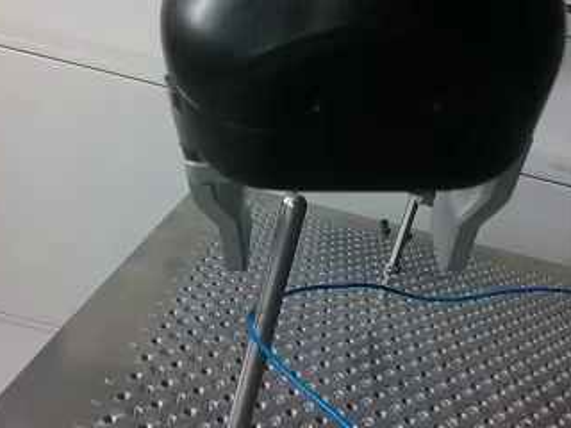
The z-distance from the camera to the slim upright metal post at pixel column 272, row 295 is 25.1 centimetres.
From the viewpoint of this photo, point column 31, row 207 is 129.1 centimetres away.
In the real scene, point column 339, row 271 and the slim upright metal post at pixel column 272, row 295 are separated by 30.9 centimetres, point to point.
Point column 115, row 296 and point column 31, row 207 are 98.8 centimetres apart.
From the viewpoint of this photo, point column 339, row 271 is 55.3 centimetres away.
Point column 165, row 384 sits 34.5 centimetres from the camera.
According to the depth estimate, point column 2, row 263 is 135.4 centimetres from the camera.
